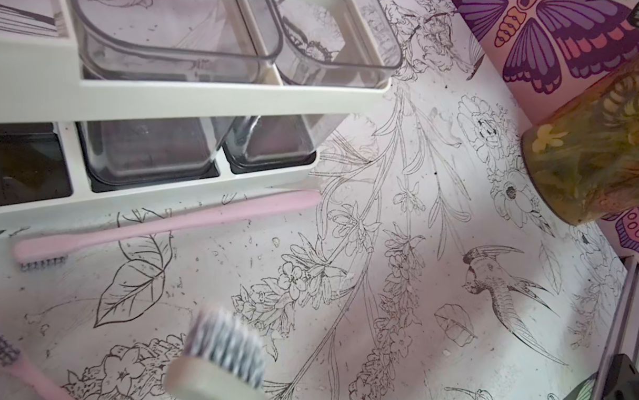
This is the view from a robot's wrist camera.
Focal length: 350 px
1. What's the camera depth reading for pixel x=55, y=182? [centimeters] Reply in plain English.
Estimated at 17.5 centimetres.
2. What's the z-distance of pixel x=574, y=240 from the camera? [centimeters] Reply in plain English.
Depth: 46.7 centimetres.
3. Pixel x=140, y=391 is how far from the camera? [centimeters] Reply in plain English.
Pixel x=140, y=391 sits about 16.6 centimetres away.
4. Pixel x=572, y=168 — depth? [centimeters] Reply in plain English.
That's 44.4 centimetres.
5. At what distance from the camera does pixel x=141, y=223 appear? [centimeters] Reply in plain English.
20.0 centimetres.
